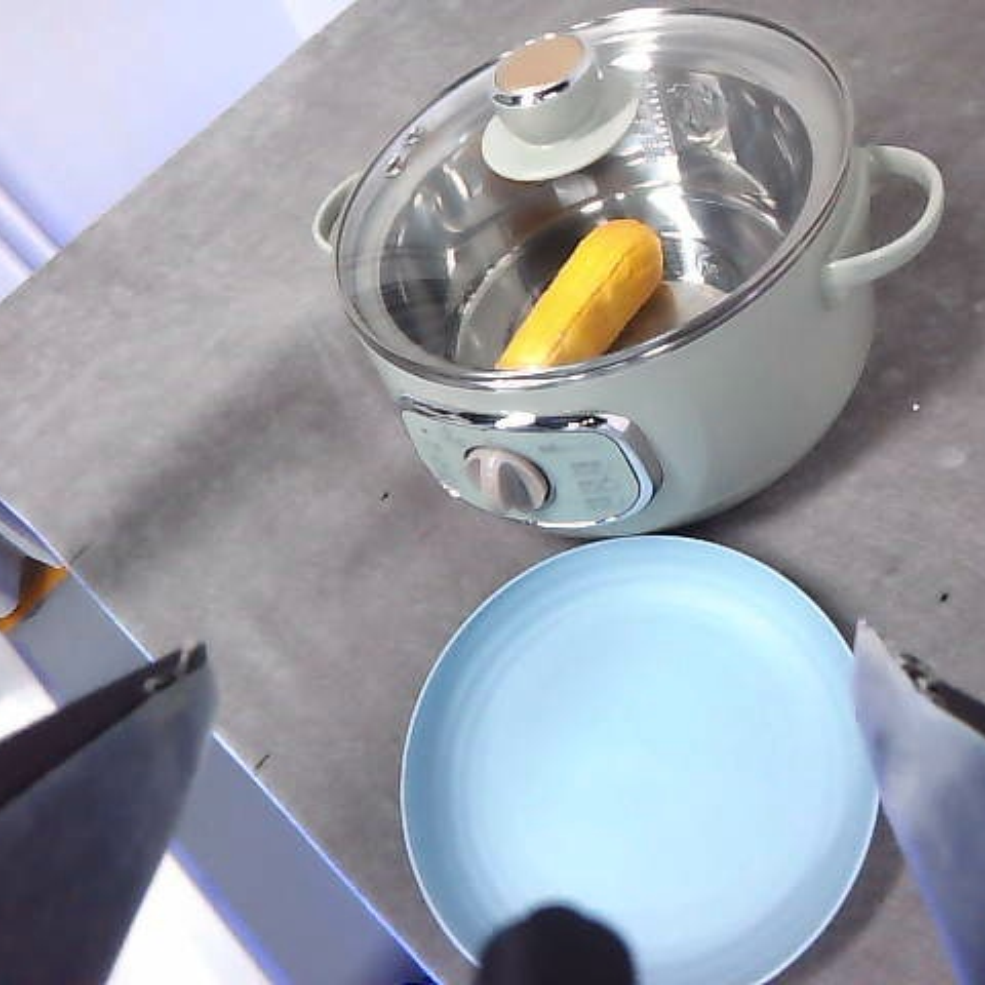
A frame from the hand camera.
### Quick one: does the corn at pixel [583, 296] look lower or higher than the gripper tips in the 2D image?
Higher.

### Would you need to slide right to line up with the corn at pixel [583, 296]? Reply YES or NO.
YES.

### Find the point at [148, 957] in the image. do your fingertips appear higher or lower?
Higher.

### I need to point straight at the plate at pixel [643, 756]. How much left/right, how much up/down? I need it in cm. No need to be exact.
Right 4 cm, down 18 cm.

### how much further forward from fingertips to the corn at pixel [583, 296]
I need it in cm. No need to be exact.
34 cm.

